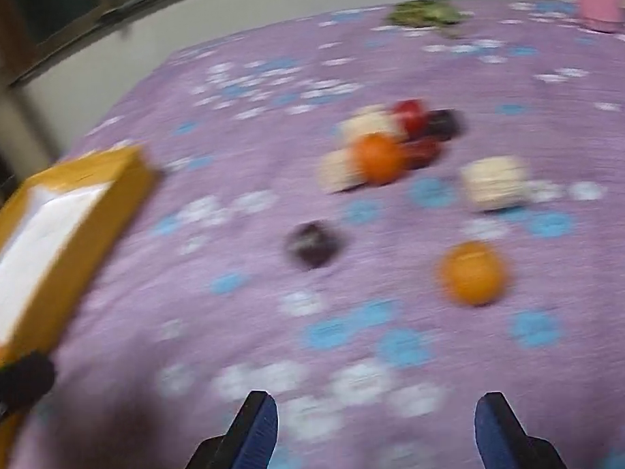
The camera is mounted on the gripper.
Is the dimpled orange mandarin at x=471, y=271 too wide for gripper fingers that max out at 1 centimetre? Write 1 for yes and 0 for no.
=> 1
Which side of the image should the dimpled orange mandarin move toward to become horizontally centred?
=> Left
